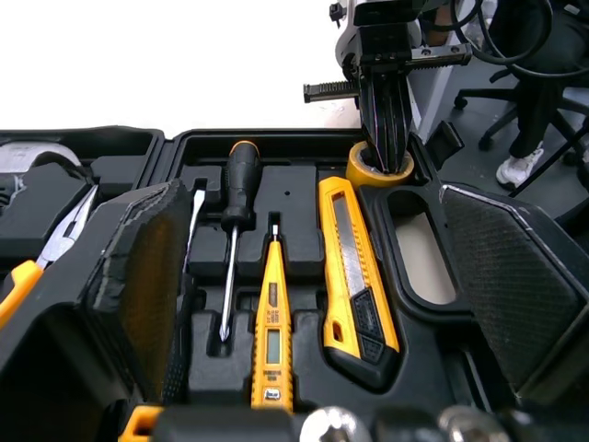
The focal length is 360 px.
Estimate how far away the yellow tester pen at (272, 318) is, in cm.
18.0
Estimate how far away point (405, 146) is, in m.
0.253
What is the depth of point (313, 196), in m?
0.248
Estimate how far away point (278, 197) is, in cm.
24.6
